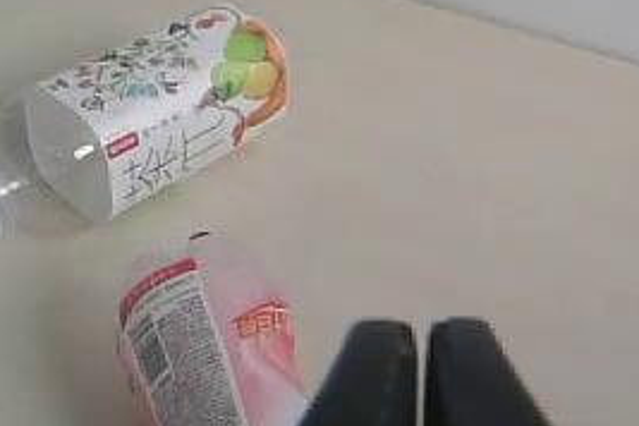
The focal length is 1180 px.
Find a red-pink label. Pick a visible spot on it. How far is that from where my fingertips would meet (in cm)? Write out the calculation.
Where the fingertips would meet: at (430, 409), depth ~ 12.0 cm
Red-pink label: at (199, 384), depth ~ 41.2 cm
Ahead = object depth - fingertip depth = 41.2 - 12.0 = 29.2 cm
Right of the fingertips ~ -7.7 cm
Down from the fingertips ~ 7.3 cm
Total distance = sqrt(ahead**2 + right**2 + down**2) = sqrt(29.2**2 + (-7.7)**2 + 7.3**2) = 31.1 cm
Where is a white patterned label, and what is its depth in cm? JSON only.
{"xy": [144, 123], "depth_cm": 53.1}
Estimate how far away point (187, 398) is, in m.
0.41
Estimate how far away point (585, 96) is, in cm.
67.3
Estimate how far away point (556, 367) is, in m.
0.51
